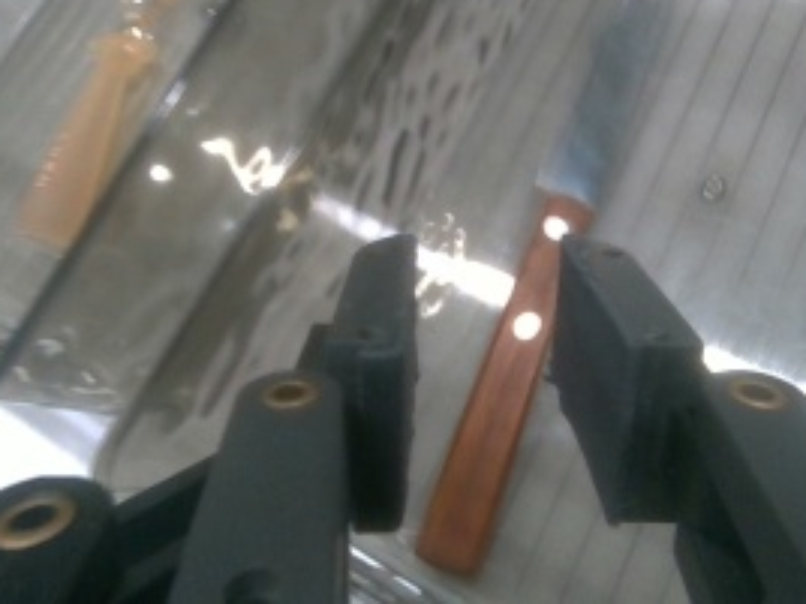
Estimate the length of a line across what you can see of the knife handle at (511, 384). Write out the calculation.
Actual size ≈ 1.5 cm
Opposite edges: (478, 374), (533, 391)
Apparent size = sqrt((533 - 478)^2 + (391 - 374)^2) = 58 px
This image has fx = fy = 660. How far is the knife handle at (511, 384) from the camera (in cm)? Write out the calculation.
Depth = focal length * actual size / apparent size = 660 * 1.5 / 58 = 17.1 cm
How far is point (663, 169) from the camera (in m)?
0.19
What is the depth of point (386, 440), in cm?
7.6
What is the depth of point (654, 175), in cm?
18.7
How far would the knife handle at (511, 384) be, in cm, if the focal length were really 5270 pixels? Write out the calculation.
Depth = focal length * actual size / apparent size = 5270 * 1.5 / 58 = 136.3 cm
